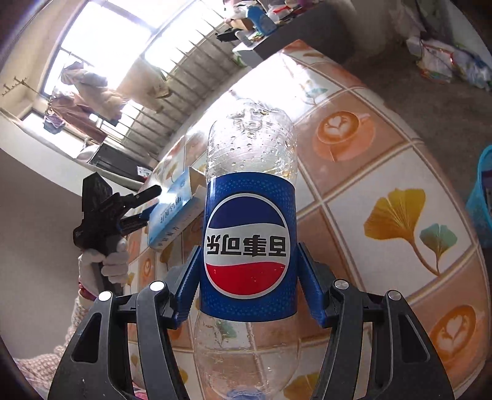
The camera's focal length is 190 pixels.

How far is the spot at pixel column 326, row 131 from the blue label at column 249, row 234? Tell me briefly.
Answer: Roughly 0.136m.
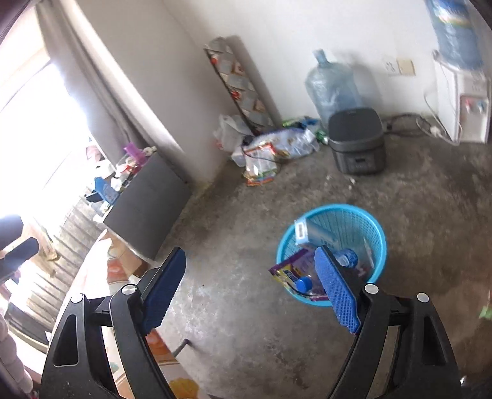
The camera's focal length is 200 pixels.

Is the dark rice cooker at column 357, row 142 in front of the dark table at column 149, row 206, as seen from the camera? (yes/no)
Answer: Yes.
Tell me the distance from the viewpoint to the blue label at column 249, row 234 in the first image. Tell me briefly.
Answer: Approximately 0.088m.
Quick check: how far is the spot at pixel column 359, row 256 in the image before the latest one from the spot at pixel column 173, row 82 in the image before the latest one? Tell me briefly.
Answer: 2.443m
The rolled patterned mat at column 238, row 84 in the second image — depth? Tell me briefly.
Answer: Its depth is about 1.112m.
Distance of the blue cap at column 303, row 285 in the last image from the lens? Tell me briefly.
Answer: Maybe 0.369m.
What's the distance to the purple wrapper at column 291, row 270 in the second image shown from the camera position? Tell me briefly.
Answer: About 0.427m from the camera.
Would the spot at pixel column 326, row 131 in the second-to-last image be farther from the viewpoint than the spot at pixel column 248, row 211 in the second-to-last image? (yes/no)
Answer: Yes.
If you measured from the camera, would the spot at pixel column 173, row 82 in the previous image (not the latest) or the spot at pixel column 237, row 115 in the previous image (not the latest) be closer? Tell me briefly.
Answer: Going with the spot at pixel column 237, row 115 in the previous image (not the latest).
